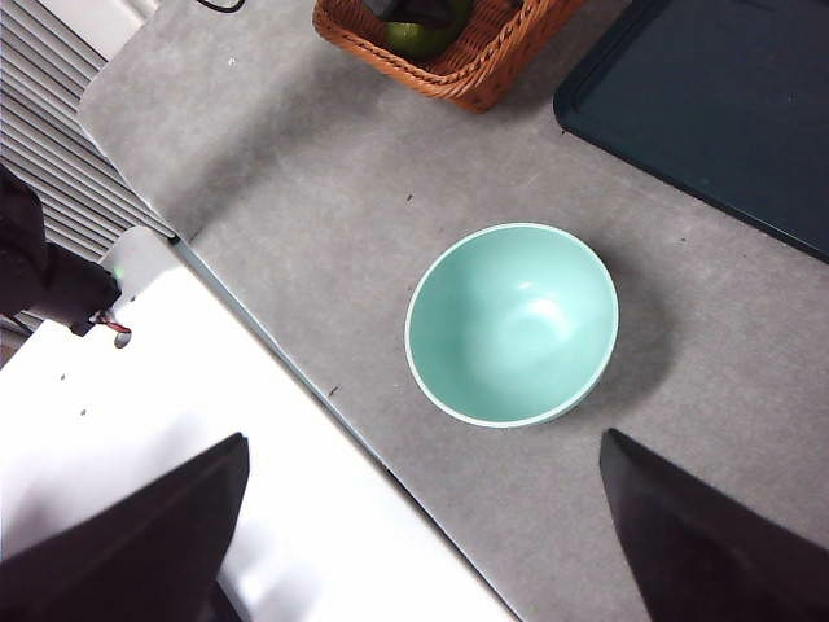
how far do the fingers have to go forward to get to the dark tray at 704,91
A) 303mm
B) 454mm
A
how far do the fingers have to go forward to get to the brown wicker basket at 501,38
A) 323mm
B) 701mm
A
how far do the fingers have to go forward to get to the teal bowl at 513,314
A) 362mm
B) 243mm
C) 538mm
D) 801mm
B
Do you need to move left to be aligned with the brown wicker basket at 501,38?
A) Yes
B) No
B
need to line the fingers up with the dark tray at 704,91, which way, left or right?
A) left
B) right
B
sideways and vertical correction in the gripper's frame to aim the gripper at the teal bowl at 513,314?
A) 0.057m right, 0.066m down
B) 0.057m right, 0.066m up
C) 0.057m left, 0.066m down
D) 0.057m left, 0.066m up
A
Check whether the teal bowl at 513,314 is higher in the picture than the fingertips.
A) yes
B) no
A
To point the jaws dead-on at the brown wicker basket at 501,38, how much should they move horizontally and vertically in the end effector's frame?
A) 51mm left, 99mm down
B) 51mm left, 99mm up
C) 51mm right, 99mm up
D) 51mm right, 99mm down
C
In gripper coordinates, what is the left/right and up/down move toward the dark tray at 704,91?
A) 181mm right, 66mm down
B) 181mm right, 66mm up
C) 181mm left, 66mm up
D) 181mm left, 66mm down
B
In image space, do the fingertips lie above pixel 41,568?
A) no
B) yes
B
